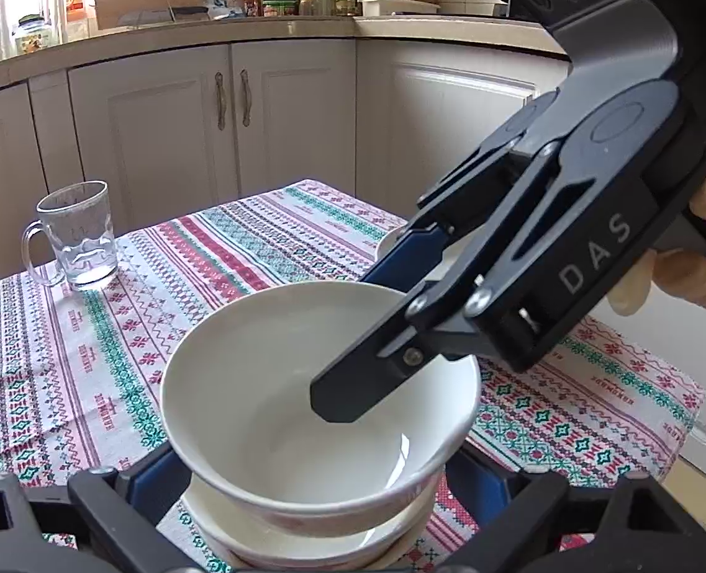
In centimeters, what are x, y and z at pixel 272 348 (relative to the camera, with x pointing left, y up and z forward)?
(3.3, -2.5, 18.7)

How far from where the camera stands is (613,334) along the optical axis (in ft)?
1.223

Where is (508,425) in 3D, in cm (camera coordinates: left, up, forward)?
(-10.4, -9.0, 28.6)

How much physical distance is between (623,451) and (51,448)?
38.8 centimetres

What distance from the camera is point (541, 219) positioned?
0.095 meters

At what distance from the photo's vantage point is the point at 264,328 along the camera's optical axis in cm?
18.7

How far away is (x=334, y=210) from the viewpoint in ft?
1.948

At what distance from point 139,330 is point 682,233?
39.1 cm

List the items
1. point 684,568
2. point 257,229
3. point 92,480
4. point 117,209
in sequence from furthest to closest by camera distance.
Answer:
point 117,209, point 257,229, point 92,480, point 684,568

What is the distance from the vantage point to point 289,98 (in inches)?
44.35

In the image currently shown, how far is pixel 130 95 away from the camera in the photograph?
873 millimetres

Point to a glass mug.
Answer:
(77, 236)

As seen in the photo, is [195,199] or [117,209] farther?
[195,199]

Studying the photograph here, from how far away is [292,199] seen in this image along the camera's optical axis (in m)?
0.628

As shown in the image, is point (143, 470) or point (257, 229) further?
point (257, 229)

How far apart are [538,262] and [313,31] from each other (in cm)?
115.5

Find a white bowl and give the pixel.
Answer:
[301,388]

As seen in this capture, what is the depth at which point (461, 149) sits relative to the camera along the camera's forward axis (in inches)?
40.62

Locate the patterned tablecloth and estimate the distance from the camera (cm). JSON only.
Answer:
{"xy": [77, 351], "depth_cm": 34.2}

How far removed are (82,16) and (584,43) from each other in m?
1.471
